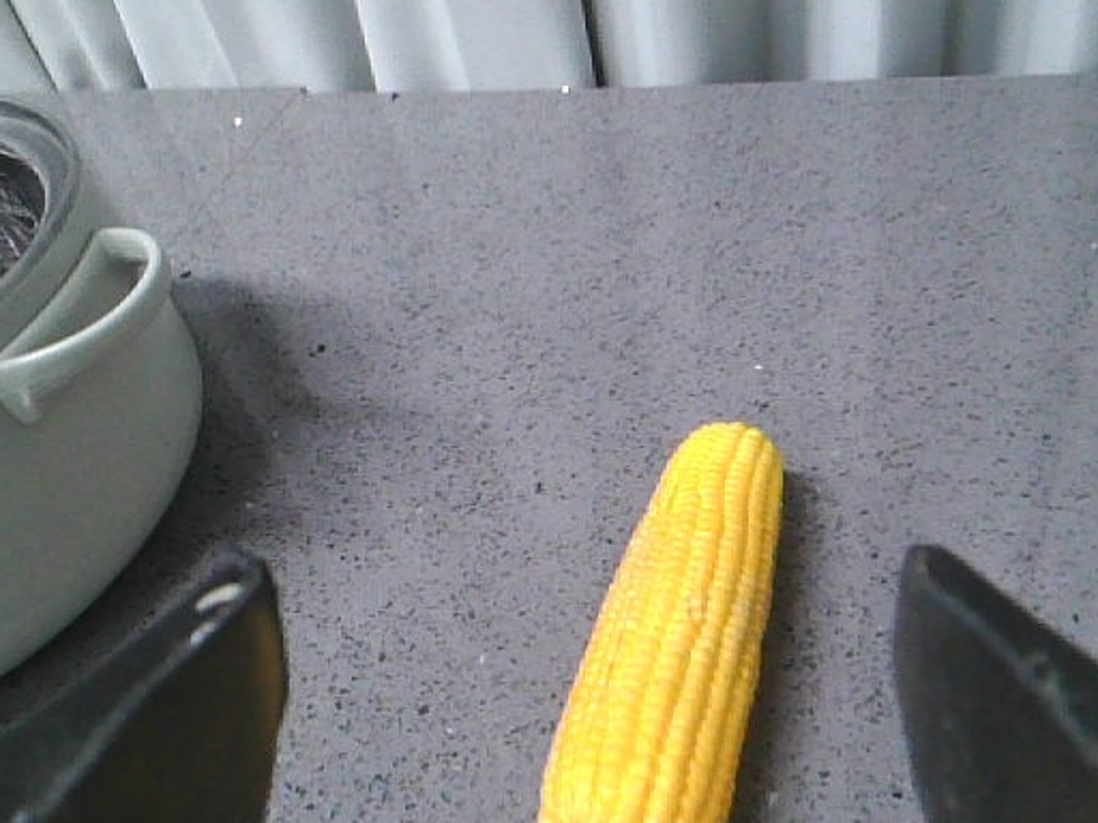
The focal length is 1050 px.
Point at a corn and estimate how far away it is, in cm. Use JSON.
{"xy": [640, 783], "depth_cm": 26.9}
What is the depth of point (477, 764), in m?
0.328
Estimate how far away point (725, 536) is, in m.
0.325
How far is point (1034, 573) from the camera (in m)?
0.349
